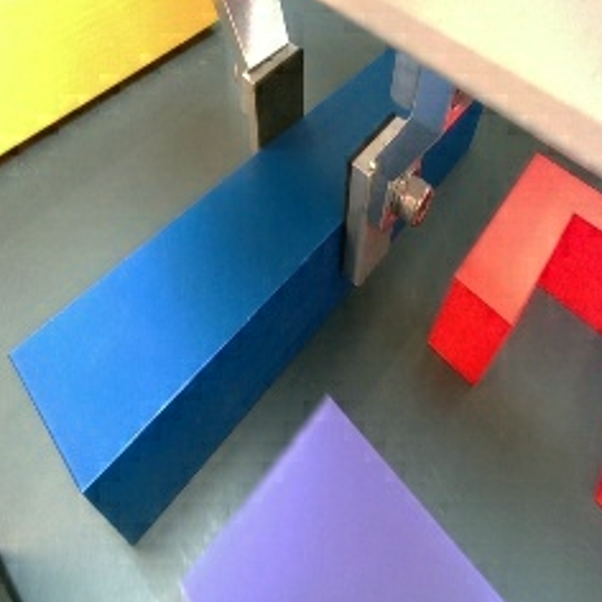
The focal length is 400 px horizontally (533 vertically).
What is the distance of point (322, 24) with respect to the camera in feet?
0.835

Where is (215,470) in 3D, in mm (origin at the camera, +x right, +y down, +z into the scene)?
(-27, 40, 125)

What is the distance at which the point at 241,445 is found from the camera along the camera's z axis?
0.129 metres

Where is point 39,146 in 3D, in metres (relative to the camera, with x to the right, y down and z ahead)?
(-0.127, -0.056, 0.189)

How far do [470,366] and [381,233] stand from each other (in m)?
0.050

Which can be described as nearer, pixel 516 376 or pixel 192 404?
pixel 192 404

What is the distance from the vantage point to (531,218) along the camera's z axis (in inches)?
5.53

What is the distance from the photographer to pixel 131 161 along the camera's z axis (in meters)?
0.187

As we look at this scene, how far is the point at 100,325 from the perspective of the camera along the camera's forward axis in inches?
3.97

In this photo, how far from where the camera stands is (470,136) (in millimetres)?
196

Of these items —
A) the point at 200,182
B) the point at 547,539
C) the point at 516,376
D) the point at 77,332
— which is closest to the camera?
the point at 77,332

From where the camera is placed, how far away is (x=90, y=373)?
94 millimetres

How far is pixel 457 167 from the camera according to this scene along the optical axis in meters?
0.197

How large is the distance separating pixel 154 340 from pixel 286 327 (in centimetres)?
4.1

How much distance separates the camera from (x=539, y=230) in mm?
138

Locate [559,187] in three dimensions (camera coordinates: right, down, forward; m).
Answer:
(0.097, -0.032, 0.149)

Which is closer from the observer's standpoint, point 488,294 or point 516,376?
point 488,294

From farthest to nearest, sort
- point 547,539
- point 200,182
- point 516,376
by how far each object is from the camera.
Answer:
point 200,182
point 516,376
point 547,539

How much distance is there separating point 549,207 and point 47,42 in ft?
0.707

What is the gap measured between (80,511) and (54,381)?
4.2 cm

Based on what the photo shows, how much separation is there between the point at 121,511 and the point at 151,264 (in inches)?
1.93

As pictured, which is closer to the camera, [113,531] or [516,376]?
[113,531]
